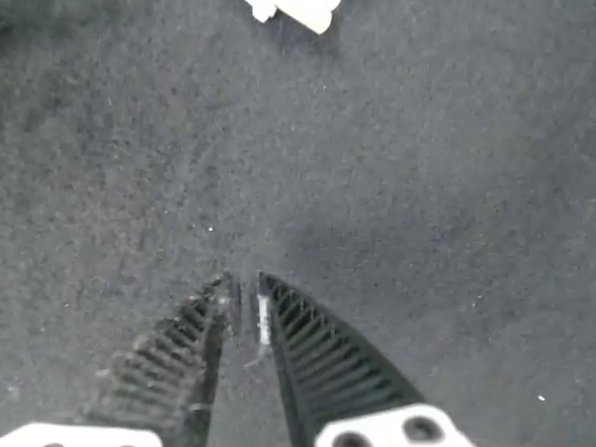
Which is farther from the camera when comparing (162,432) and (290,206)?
(290,206)

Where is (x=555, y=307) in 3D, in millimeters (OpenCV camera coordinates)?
(91, 30, 167)

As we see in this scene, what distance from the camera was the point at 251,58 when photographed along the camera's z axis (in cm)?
13.1

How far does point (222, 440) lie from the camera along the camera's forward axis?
0.170 metres

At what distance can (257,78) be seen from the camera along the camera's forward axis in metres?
0.133

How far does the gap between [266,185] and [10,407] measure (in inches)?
4.72

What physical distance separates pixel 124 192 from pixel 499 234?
12.2cm

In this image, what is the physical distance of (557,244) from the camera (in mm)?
159

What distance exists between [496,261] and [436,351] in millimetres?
38

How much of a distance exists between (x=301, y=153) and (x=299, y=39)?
3.2cm

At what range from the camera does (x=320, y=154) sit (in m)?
0.142

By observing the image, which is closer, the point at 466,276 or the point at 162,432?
the point at 162,432

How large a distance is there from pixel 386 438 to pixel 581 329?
0.425 ft

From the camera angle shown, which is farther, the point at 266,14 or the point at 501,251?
the point at 501,251

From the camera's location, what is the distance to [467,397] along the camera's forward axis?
0.175m

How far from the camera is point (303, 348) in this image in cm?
10.3

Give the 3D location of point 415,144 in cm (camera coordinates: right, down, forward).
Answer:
(3.6, -2.5, 14.4)

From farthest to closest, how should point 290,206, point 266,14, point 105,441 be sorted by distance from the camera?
1. point 290,206
2. point 266,14
3. point 105,441

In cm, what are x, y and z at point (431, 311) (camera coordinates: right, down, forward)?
(4.7, 3.1, 16.2)

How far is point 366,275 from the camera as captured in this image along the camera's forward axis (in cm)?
15.6

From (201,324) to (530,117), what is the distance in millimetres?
116

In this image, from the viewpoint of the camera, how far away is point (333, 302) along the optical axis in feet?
0.518

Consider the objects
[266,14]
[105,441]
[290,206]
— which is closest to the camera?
[105,441]
